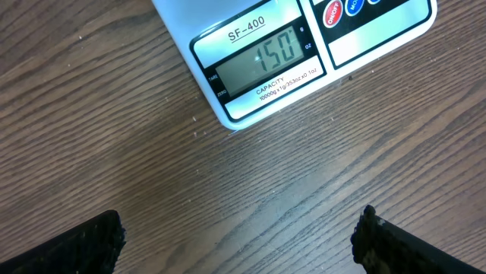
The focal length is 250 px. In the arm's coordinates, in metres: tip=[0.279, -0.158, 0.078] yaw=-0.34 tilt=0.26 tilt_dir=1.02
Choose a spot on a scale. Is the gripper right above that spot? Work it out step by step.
Scale: at (267, 49)
Spot straight below the gripper: (236, 160)
Gap right in the picture ≈ 0.019 m
Gap up in the picture ≈ 0.073 m
Picture right, in the arm's axes = (cos(yaw), sin(yaw)) = (cos(-0.34), sin(-0.34)) = (0.943, -0.333)
Picture up, in the arm's axes = (-sin(yaw), cos(yaw)) = (0.333, 0.943)
Move = gap right × picture right + gap up × picture up = 0.019 × (0.943, -0.333) + 0.073 × (0.333, 0.943) = (0.042, 0.063) m
New position = tip + move = (0.279, -0.158) + (0.042, 0.063) = (0.321, -0.095) m
Distance to move = √(0.042² + 0.063²) = 0.076 m
Lined up (within 0.02 m)? 0.076 ≥ 0.02, so no
